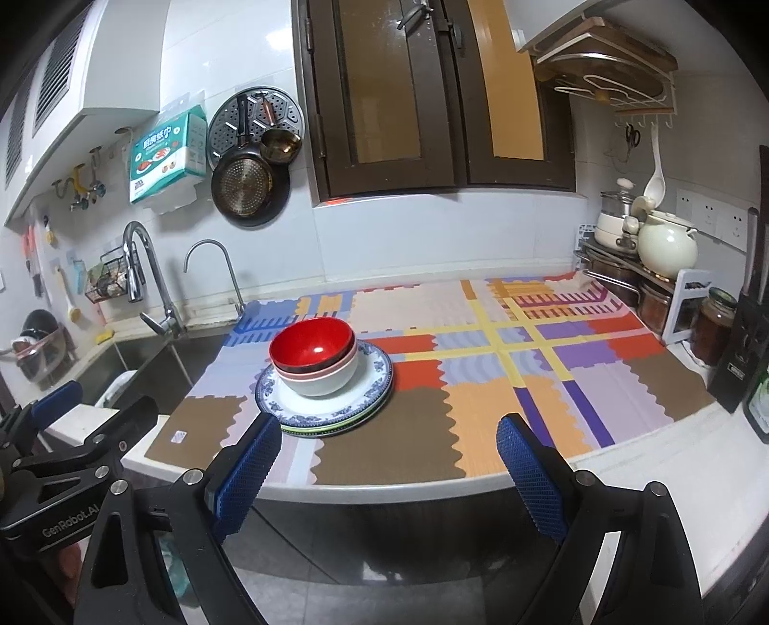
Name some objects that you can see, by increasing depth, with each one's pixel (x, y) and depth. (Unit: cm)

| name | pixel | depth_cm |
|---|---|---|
| white bowl | [328, 384] | 38.6 |
| blue and white plate | [372, 378] | 43.8 |
| red bowl | [315, 344] | 44.8 |
| colorful patterned tablecloth | [564, 354] | 45.8 |
| black frying pan | [246, 190] | 60.7 |

